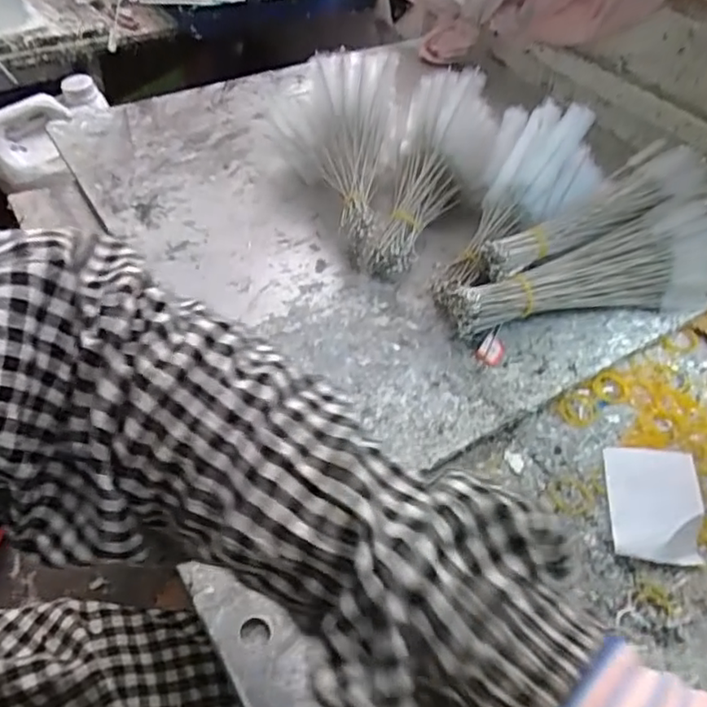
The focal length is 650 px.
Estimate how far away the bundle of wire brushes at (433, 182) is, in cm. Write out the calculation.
Endpoints: (455, 71), (399, 278)
Actual size ≈ 21.0 cm
Size in the image = √((455 - 399)² + (278 - 71)²) = 214 px
Depth = focal length × actual size / size in the image = 650 × 21.0 / 214 = 63.8 cm
